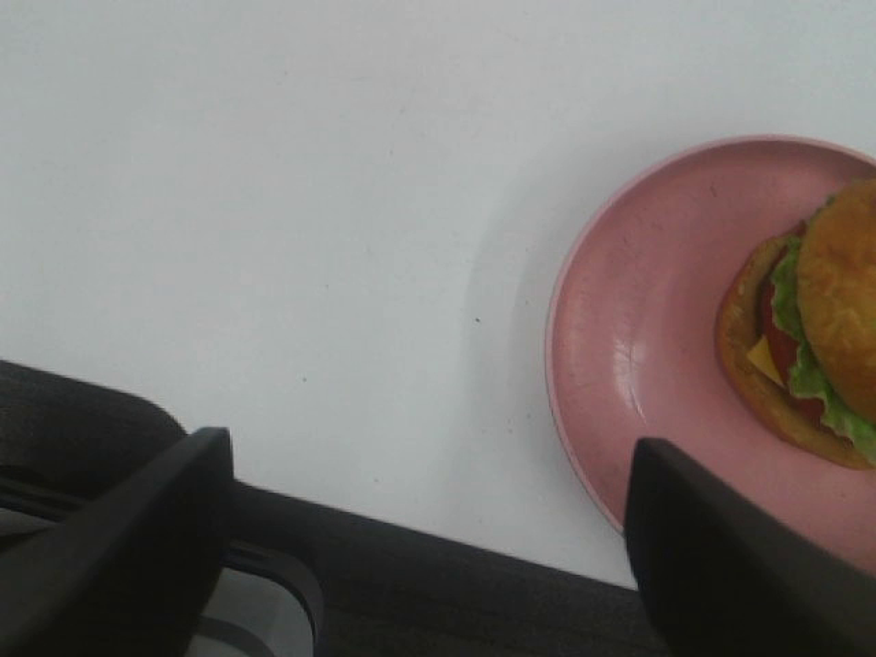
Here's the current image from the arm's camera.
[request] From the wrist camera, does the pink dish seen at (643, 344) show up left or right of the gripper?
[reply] Right.
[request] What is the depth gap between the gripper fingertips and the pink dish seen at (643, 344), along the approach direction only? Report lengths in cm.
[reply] 17.4 centimeters.
